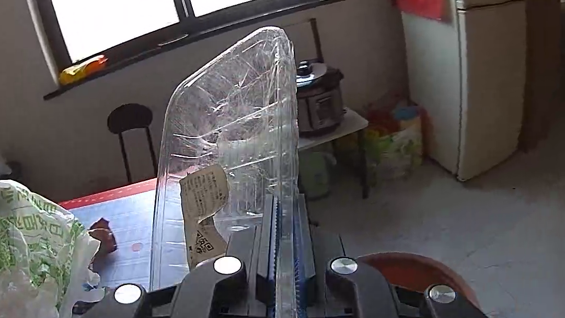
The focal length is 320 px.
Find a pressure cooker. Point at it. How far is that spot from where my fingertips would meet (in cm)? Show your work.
Where the fingertips would meet: pixel (283, 209), depth: about 12.9 cm
Pressure cooker: pixel (318, 82), depth: about 127.6 cm
Forward = object depth - fingertip depth = 127.6 - 12.9 = 114.7 cm
Right of the fingertips: about 15.0 cm
Down from the fingertips: about -18.6 cm
Straight-line distance = sqrt(forward^2 + right^2 + down^2) = sqrt(114.7^2 + 15.0^2 + (-18.6)^2) = 117.2 cm
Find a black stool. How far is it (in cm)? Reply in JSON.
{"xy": [132, 115], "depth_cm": 129.7}
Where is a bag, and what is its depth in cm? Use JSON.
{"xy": [45, 246], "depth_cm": 21.7}
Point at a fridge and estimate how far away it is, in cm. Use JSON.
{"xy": [466, 56], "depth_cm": 115.7}
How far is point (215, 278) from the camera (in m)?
0.072
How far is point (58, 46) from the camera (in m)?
1.338
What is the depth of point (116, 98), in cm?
142.2
